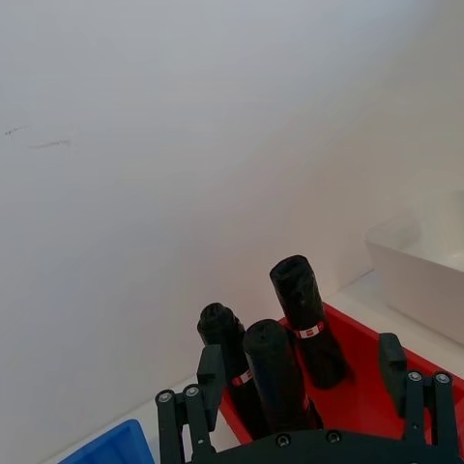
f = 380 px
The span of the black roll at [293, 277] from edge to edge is 0.038 m.
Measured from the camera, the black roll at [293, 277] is 0.381 m away.
